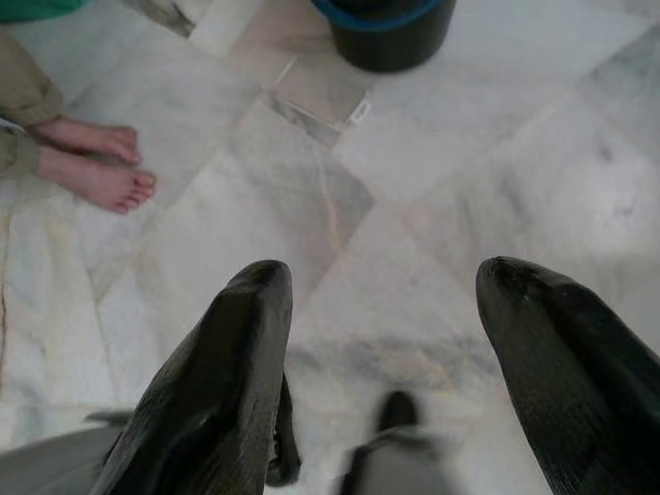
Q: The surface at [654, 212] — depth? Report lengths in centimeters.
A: About 65.7 cm.
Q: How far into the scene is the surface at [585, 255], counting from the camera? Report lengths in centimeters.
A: Depth: 65.8 cm.
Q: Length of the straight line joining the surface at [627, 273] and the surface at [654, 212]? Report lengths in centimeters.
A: They're about 10.9 cm apart.
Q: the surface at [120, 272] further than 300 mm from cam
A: Yes
